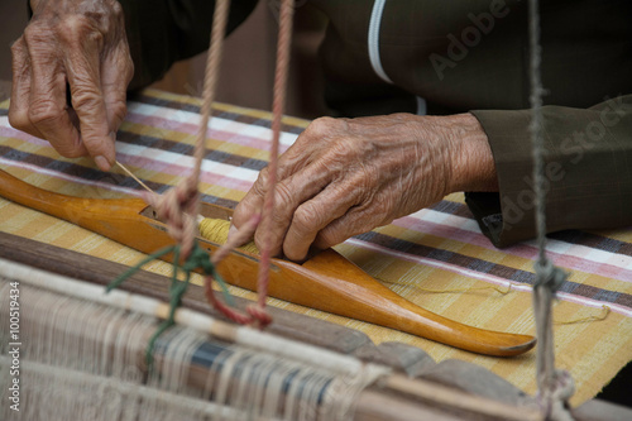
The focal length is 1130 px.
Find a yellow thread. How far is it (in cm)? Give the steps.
Position in the image: (468, 290)
Edges: (416, 288), (511, 288)
Size in pixels = 511 - 416 = 95 px
Real size: about 5.8 cm
Depth = focal length * real size / size in pixels = 1130 * 5.8 / 95 = 69.0 cm
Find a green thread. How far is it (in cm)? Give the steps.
Position in the image: (176, 285)
Edges: (145, 360), (204, 250)
Size in pixels = sqrt((204 - 145)^2 + (360 - 250)^2) = 125 px
Real size: about 5.5 cm
Depth = focal length * real size / size in pixels = 1130 * 5.5 / 125 = 49.7 cm
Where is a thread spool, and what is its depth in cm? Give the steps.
Position in the image: (221, 233)
Edges: (200, 221), (258, 252)
Size in pixels = sqrt((258 - 200)^2 + (252 - 221)^2) = 66 px
Real size: about 4.2 cm
Depth = focal length * real size / size in pixels = 1130 * 4.2 / 66 = 71.9 cm
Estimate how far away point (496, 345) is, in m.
0.63
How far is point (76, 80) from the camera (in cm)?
79.3
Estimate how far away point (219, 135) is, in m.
0.89
